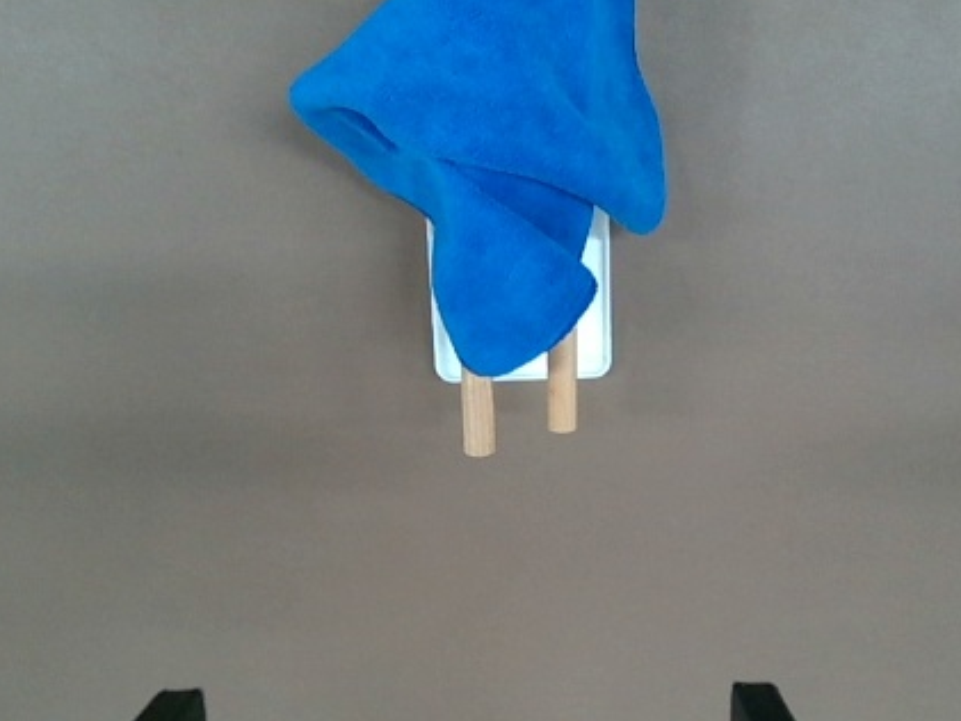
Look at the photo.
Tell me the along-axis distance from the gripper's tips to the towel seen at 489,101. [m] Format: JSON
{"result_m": 0.209}

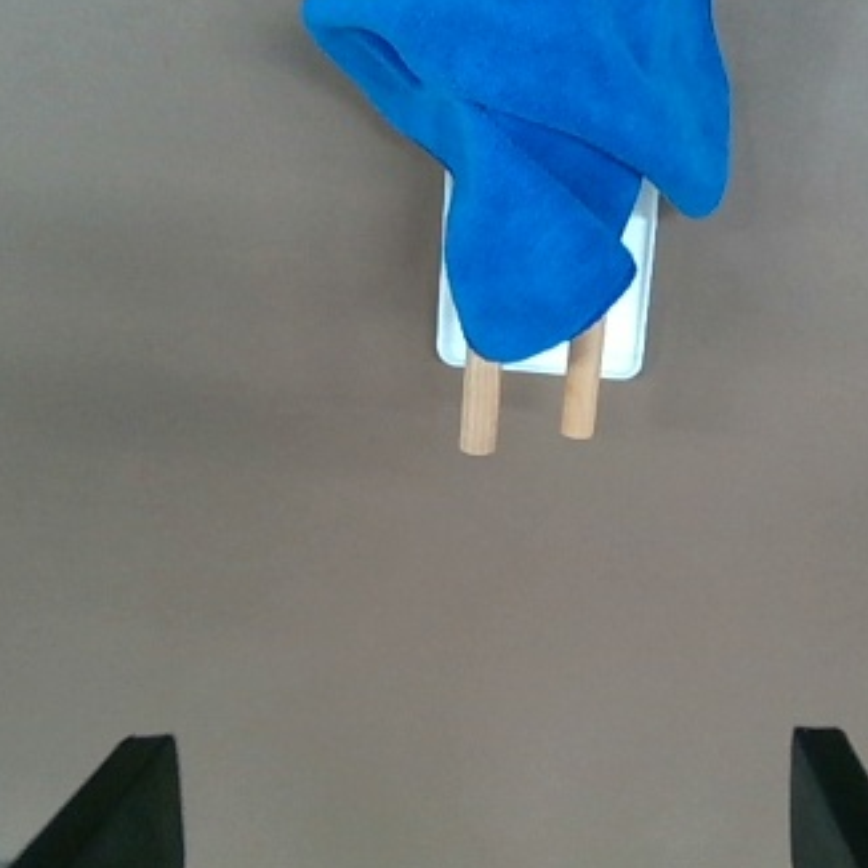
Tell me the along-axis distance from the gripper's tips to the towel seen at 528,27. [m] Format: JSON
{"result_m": 0.207}

